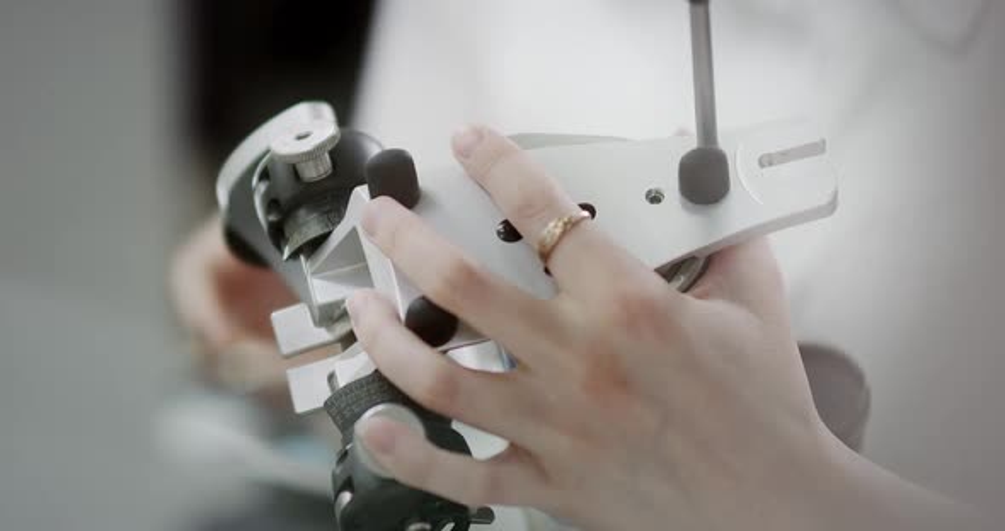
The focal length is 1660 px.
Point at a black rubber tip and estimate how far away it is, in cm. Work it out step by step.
Location: (394, 177)
Edges: (372, 157), (418, 201)
Span in pixels = sqrt((418 - 372)**2 + (201 - 157)**2) = 64 px
Actual span ~ 1.8 cm
Distance from the camera = focal length * actual span / span in pixels = 1660 * 1.8 / 64 = 46.7 cm
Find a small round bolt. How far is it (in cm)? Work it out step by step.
Location: (309, 148)
Edges: (278, 160), (339, 135)
Span in pixels = sqrt((339 - 278)**2 + (160 - 135)**2) = 66 px
Actual span ~ 2.1 cm
Distance from the camera = focal length * actual span / span in pixels = 1660 * 2.1 / 66 = 52.8 cm
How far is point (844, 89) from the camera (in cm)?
64.4
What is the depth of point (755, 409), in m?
0.466
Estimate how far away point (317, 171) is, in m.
0.520
